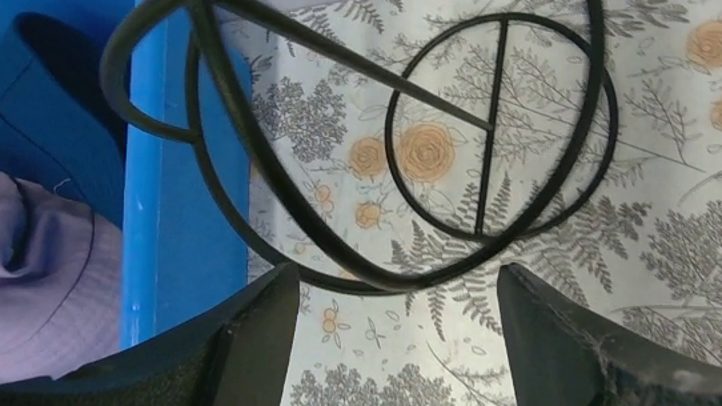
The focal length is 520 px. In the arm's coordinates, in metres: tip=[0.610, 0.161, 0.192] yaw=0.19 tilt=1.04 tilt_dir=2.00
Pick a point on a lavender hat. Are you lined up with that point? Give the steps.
Lavender hat: at (44, 256)
Where the gripper would land, going straight down: (397, 270)
Offset right in the image ≈ -0.288 m
Offset up in the image ≈ 0.008 m
Image right, in the arm's axes = (cos(yaw), sin(yaw)) = (cos(0.19), sin(0.19)) = (0.982, 0.189)
Image up, in the arm's axes = (-sin(yaw), cos(yaw)) = (-0.189, 0.982)
Move = offset right · image right + offset up · image up = -0.288 · (0.982, 0.189) + 0.008 · (-0.189, 0.982) = (-0.284, -0.047) m
Target = tip + move = (0.610, 0.161) + (-0.284, -0.047) = (0.326, 0.114) m
Length of the move = √((-0.284)² + (-0.047)²) = 0.288 m
Lined up (within 0.02 m)? 0.288 ≥ 0.02, so no
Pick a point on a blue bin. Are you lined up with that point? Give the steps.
Blue bin: at (184, 256)
Where the gripper would land, going straight down: (397, 270)
Offset right in the image ≈ -0.170 m
Offset up in the image ≈ 0.008 m
Image right, in the arm's axes = (cos(yaw), sin(yaw)) = (cos(0.19), sin(0.19)) = (0.982, 0.189)
Image up, in the arm's axes = (-sin(yaw), cos(yaw)) = (-0.189, 0.982)
Move = offset right · image right + offset up · image up = -0.170 · (0.982, 0.189) + 0.008 · (-0.189, 0.982) = (-0.168, -0.024) m
Target = tip + move = (0.610, 0.161) + (-0.168, -0.024) = (0.442, 0.137) m
Length of the move = √((-0.168)² + (-0.024)²) = 0.170 m
Lined up (within 0.02 m)? 0.170 ≥ 0.02, so no
